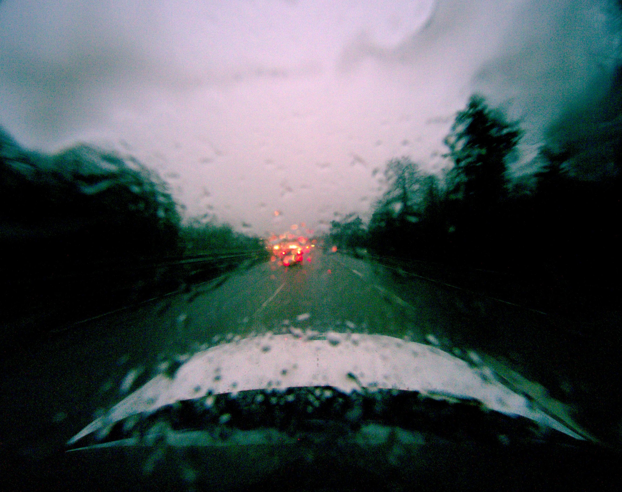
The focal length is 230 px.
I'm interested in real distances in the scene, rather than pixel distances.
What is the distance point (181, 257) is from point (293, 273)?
24.4ft

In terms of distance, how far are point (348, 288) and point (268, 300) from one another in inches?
119

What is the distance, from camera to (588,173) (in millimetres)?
10233

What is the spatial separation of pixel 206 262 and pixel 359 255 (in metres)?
21.1

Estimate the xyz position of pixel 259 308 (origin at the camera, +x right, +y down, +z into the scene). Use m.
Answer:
(-1.40, 1.56, 5.82)

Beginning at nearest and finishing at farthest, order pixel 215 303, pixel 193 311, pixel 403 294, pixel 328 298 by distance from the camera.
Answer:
pixel 193 311 < pixel 215 303 < pixel 328 298 < pixel 403 294

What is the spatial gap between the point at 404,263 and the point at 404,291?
13229mm

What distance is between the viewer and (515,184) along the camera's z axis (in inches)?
531

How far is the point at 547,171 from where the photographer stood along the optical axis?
11549 mm

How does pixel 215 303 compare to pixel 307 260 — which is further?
pixel 307 260

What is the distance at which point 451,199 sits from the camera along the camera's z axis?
2264 cm

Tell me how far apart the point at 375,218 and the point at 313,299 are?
116 feet

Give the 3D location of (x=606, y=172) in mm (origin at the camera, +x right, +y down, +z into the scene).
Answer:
(12489, -3064, 9972)

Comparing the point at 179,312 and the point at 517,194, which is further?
the point at 517,194

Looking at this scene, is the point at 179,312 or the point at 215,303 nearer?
the point at 179,312

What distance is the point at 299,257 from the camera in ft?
54.1

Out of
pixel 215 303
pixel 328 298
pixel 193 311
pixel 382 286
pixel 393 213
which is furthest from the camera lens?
pixel 393 213

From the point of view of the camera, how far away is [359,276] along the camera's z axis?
11.5m

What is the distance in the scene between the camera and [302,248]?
16.5 m

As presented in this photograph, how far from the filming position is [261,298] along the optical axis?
6.91 meters

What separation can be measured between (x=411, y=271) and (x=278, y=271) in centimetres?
879

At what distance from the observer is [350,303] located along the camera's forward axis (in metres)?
6.08

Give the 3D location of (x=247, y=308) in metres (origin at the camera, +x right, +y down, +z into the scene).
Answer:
(-1.73, 1.61, 5.95)
